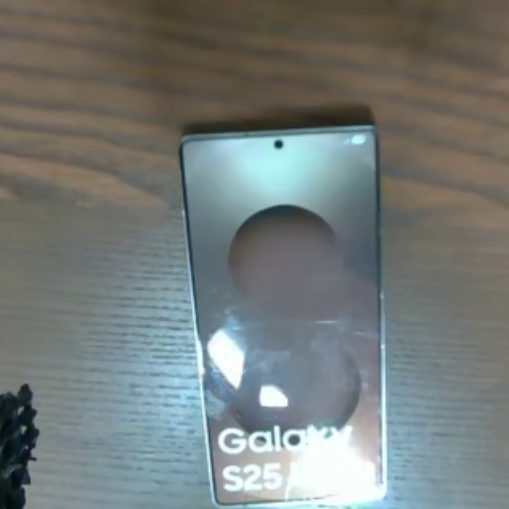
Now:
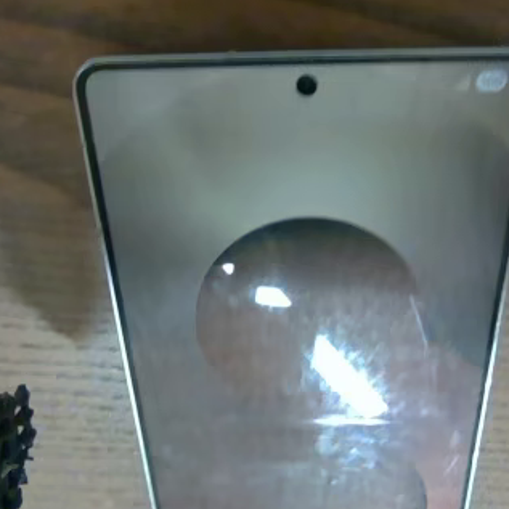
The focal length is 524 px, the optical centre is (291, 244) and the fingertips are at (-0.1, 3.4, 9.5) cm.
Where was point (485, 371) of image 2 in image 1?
[379, 289]
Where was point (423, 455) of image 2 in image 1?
[353, 344]
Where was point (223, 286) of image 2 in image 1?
[240, 245]
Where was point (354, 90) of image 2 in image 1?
[299, 146]
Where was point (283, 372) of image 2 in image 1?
[271, 293]
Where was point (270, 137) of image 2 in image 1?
[263, 168]
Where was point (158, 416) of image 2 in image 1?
[207, 324]
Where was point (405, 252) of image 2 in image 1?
[329, 221]
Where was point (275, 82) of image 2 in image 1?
[265, 143]
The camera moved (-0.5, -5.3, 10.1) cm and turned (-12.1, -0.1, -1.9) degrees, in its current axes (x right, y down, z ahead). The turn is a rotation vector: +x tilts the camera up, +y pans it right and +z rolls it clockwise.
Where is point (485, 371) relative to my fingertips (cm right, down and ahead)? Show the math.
Same point in image 1: (379, 289)
Lens distortion: small
Without the rotation = (379, 289) rotated by (12.1, 0.1, 1.9) degrees = (381, 181)
Shift in y = 181 − 371 = -190 px
Pixels from centre = 181 − 244 = -63 px
Depth = (focal length × move down − pixels from centre × move ahead) ÷ shift = (524 × (-5.3) − (-63) × 10.1) ÷ (-190) = (-2777.2 − (-636.3)) ÷ (-190) = -2140.9 ÷ (-190) = 11.3 cm
Right of the camera = (x − centre x) × depth ÷ focal length = (485 − 291) × 11.3 ÷ 524 = 4.2 cm
Down from the camera = (y − centre y) × depth ÷ focal length = (371 − 244) × 11.3 ÷ 524 = 2.7 cm
From the fingertips = (right, down, depth) − fingertips = (4.2, 2.7, 11.3) − (-0.1, 3.4, 9.5) = (4.3, -0.7, 1.8) cm
Between the fingers? no
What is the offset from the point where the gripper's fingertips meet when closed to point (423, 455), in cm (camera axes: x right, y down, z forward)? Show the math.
Same point in image 1: (353, 344)
Lens distortion: small
Without the rotation = (353, 344) rotated by (12.1, 0.1, 1.9) degrees = (351, 234)
Shift in y = 234 − 455 = -221 px
Pixels from centre = 234 − 244 = -10 px
Depth = (focal length × move down − pixels from centre × move ahead) ÷ shift = (524 × (-5.3) − (-10) × 10.1) ÷ (-221) = (-2777.2 − (-101)) ÷ (-221) = -2676.2 ÷ (-221) = 12.1 cm
Right of the camera = (x − centre x) × depth ÷ focal length = (423 − 291) × 12.1 ÷ 524 = 3.0 cm
Down from the camera = (y − centre y) × depth ÷ focal length = (455 − 244) × 12.1 ÷ 524 = 4.9 cm
From the fingertips = (right, down, depth) − fingertips = (3.0, 4.9, 12.1) − (-0.1, 3.4, 9.5) = (3.1, 1.5, 2.6) cm
Between the fingers? no
